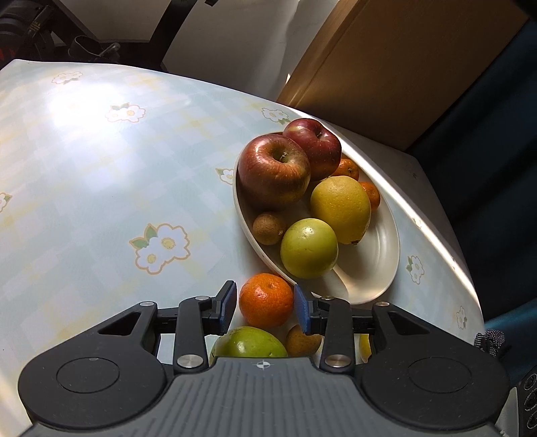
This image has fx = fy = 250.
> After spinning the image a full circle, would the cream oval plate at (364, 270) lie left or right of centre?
Right
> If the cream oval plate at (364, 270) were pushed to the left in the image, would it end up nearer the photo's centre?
Yes
